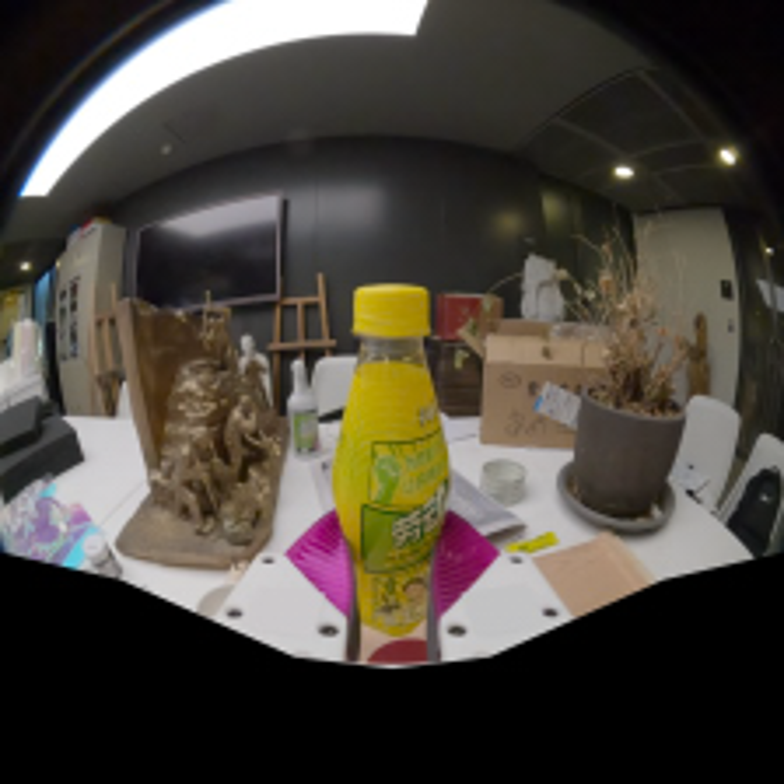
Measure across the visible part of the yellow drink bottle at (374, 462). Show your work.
True span: about 4.2 cm
Endpoints: (334, 462), (446, 462)
Apparent span = 446 - 334 = 112 px
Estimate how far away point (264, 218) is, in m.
1.940
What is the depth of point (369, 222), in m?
2.124
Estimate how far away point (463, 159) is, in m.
2.065
